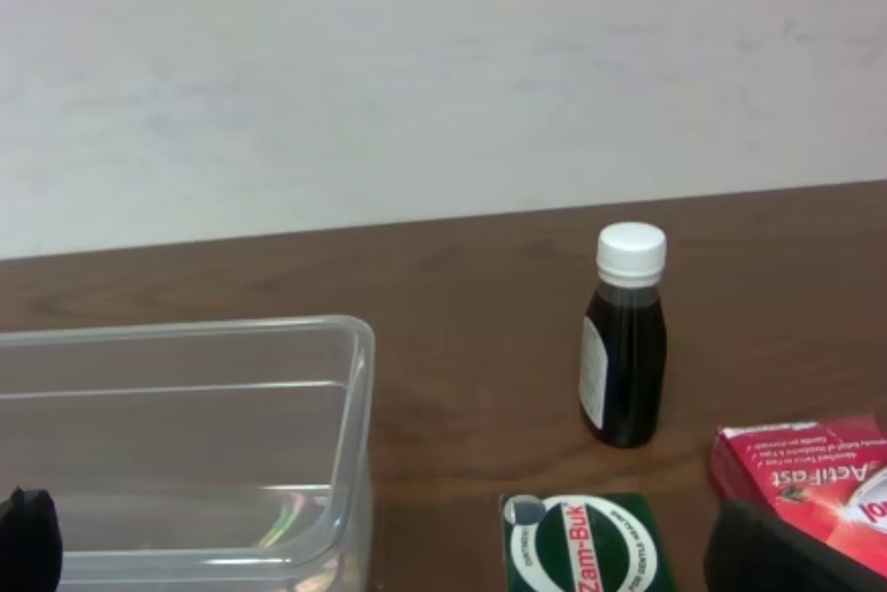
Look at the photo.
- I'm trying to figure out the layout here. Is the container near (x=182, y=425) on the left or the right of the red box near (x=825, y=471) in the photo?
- left
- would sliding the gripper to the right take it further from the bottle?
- nope
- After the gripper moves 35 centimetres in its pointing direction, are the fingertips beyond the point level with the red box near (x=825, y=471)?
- yep
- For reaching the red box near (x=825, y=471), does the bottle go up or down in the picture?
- down
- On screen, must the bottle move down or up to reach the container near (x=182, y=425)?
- down
